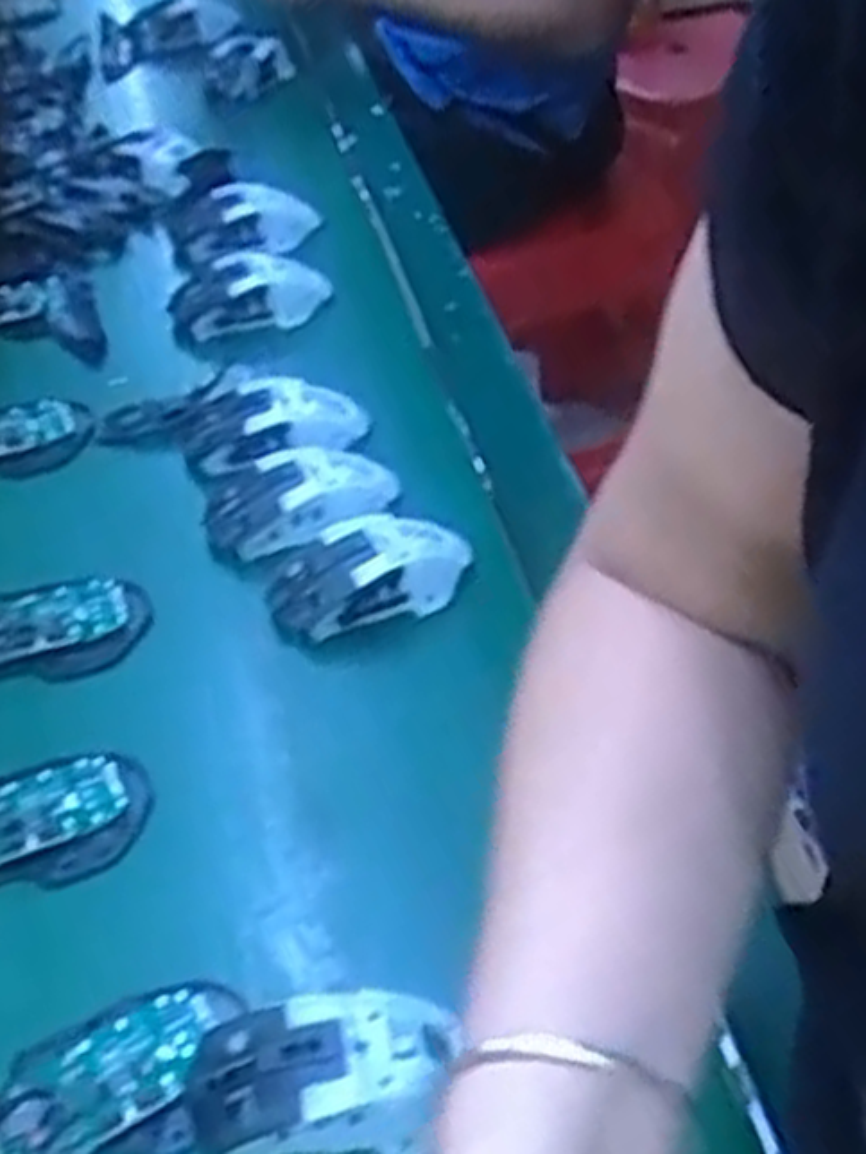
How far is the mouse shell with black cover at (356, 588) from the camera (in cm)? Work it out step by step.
Edges: (265, 601), (471, 547)
Physical span ≈ 11.8 cm
Span in pixels = √((471 - 265)² + (601 - 547)²) = 213 px
Focal length ≈ 1430 px
Depth = focal length · physical span / span in pixels = 1430 · 11.8 / 213 = 79.2 cm
